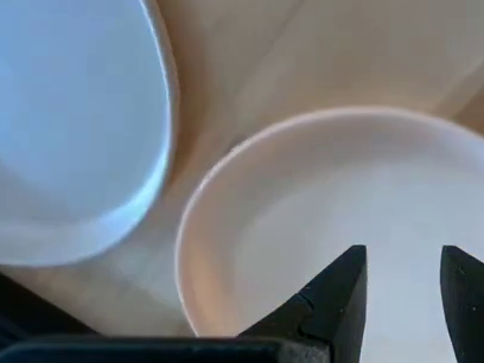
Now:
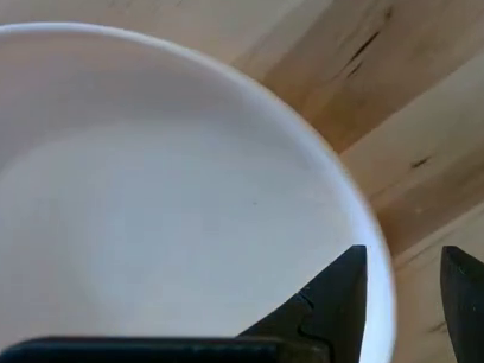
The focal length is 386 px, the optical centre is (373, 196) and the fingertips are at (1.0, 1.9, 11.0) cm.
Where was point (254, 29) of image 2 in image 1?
[450, 81]
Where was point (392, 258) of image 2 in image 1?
out of view
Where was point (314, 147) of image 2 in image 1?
out of view
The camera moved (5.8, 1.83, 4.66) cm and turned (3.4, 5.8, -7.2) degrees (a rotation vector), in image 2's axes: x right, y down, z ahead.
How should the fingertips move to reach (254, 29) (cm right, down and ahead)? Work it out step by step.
Match in image 1: (450, 81)
Lens distortion: small
With the camera's turn undone = (450, 81) rotated by (-3.4, -5.8, 7.2) degrees = (421, 115)
Parallax in x = 421 - 254 = 167 px
Pixels from centre = 421 - 373 = 48 px
Depth = (focal length * move right - pixels from centre * move ahead) / parallax = (386 * 5.8 - 48 * 4.66) / 167 = (2238.8 - 223.68) / 167 = 2015.12 / 167 = 12.1 cm
Right of the camera = (x - centre x) * depth / focal length = (254 - 373) * 12.1 / 386 = -3.7 cm
Down from the camera = (y - centre y) * depth / focal length = (29 - 196) * 12.1 / 386 = -5.2 cm
Offset = (right, down, depth) - fingertips = (-3.7, -5.2, 12.1) - (1.0, 1.9, 11.0) = (-4.7, -7.1, 1.1) cm
Between the fingers? no
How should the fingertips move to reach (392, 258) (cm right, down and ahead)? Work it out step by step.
Match in image 1: out of view, so can't triangulate
Depth ≈ 15.0 cm
Right of the camera = (x - centre x) * depth / focal length = (392 - 373) * 15.0 / 386 = 0.7 cm
Down from the camera = (y - centre y) * depth / focal length = (258 - 196) * 15.0 / 386 = 2.4 cm
Offset = (right, down, depth) - fingertips = (0.7, 2.4, 15.0) - (1.0, 1.9, 11.0) = (-0.3, 0.5, 4.0) cm
Between the fingers? no
